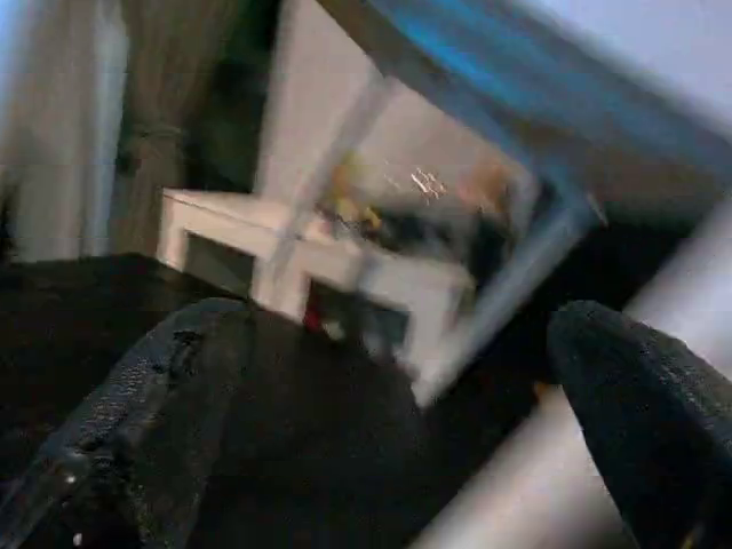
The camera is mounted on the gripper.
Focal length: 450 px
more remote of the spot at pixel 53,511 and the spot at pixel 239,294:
the spot at pixel 239,294
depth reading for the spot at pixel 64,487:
5.3 cm
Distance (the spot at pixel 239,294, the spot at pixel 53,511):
93.1 cm
